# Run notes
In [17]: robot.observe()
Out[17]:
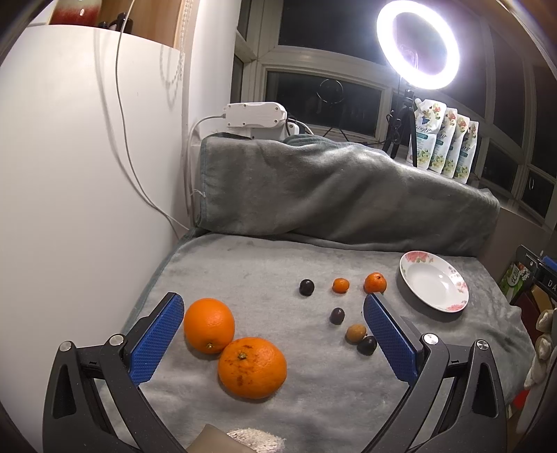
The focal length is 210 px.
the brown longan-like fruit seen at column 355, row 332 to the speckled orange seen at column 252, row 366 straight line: 0.152 m
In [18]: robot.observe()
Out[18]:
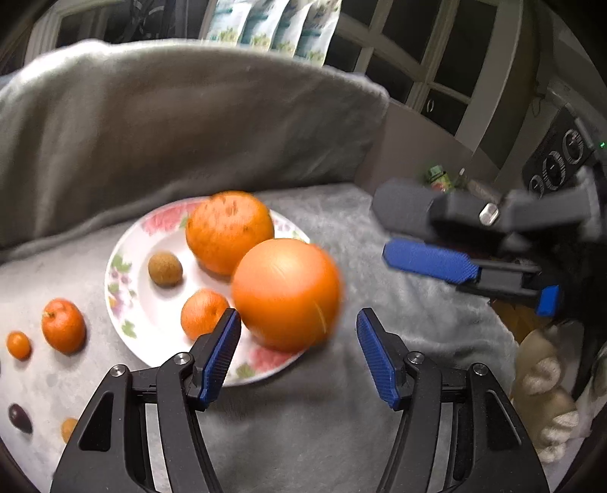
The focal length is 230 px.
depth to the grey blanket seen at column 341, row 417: 0.131 m
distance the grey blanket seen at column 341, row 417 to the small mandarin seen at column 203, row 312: 0.119 m
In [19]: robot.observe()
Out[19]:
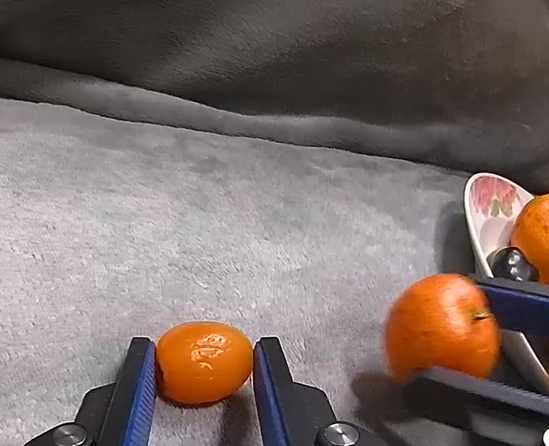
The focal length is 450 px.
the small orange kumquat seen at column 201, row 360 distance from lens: 0.113 m
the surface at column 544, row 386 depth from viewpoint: 0.159 m
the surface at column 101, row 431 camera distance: 0.077 m
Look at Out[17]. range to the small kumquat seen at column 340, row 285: 0.337 m
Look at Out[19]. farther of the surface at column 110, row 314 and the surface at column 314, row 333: the surface at column 314, row 333
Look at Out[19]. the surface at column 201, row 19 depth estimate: 0.189 m
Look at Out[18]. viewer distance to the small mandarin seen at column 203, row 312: 0.136 m
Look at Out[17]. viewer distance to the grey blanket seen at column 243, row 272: 0.366 m
